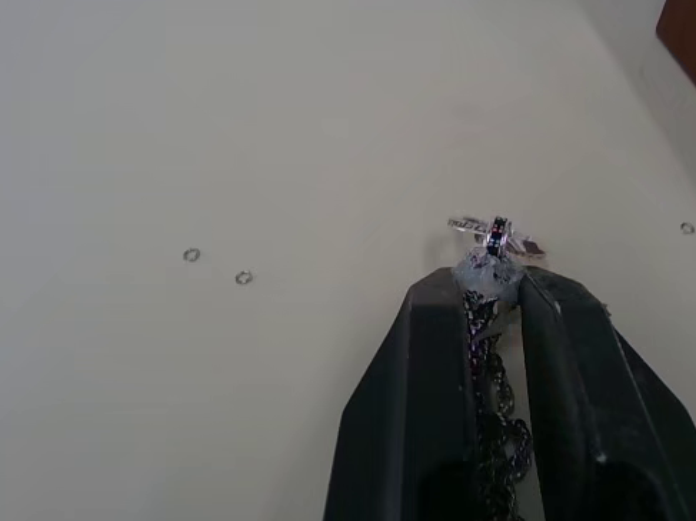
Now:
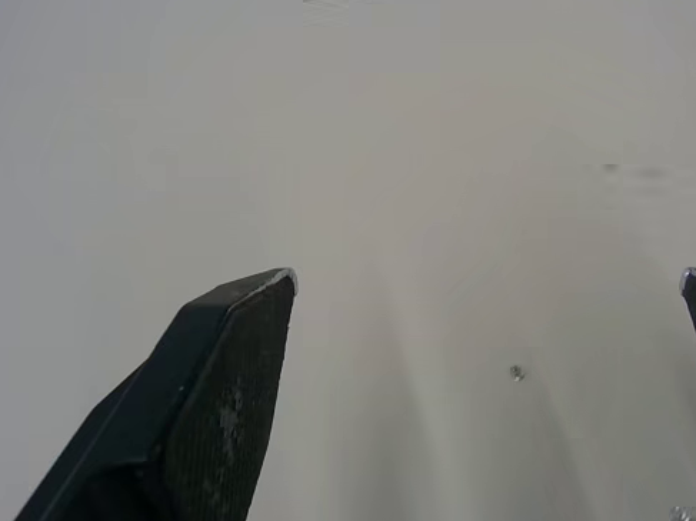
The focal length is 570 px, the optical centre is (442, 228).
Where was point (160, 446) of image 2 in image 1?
on the gripper
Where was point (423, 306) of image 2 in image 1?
out of view
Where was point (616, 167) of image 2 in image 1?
[204, 235]
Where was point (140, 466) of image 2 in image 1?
on the gripper
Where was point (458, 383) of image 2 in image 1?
out of view
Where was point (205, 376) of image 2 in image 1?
on the gripper
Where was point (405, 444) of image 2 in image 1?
out of view
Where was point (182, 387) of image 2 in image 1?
on the gripper
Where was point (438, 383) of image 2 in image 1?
out of view
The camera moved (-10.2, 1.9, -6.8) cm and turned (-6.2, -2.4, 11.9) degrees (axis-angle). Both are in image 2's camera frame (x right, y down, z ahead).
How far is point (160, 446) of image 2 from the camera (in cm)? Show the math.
In image 1: it moves with the camera, so can't triangulate
Depth by eye: about 5.5 cm
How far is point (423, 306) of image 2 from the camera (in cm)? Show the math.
In image 1: out of view, so can't triangulate
Depth by eye: about 16.5 cm
